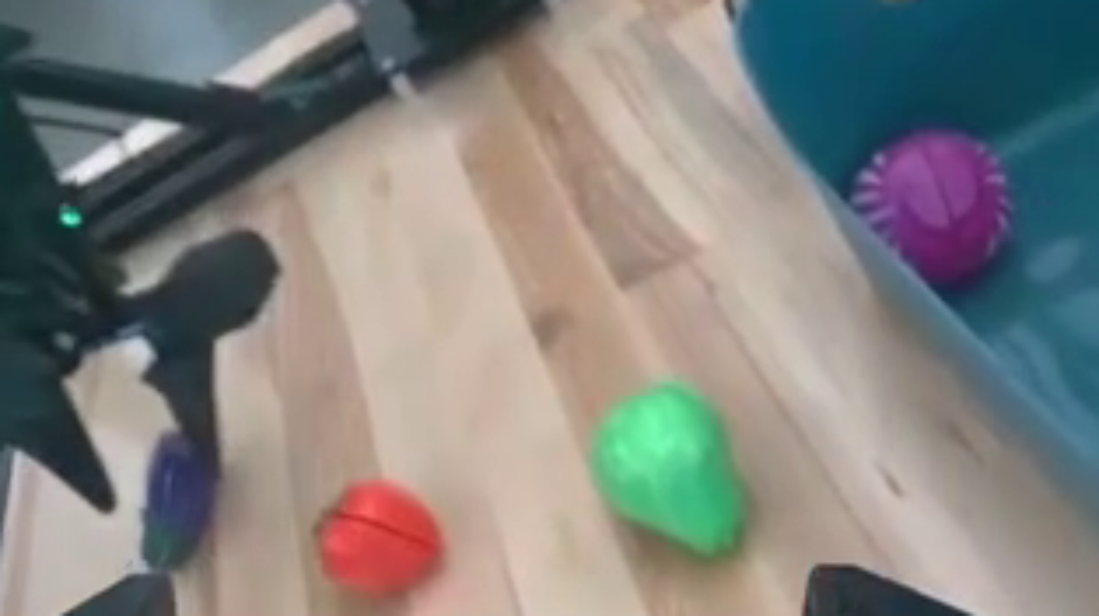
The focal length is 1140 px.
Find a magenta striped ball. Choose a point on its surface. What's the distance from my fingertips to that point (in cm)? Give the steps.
Where the fingertips would meet: at (496, 610), depth: about 10.9 cm
Magenta striped ball: at (929, 197), depth: about 39.6 cm
Ahead = object depth - fingertip depth = 39.6 - 10.9 = 28.7 cm
Right of the fingertips: about 17.9 cm
Down from the fingertips: about -9.5 cm
Straight-line distance = sqrt(ahead^2 + right^2 + down^2) = sqrt(28.7^2 + 17.9^2 + (-9.5)^2) = 35.1 cm
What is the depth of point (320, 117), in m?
0.737
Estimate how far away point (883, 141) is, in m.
0.438
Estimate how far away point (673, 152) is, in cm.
55.0
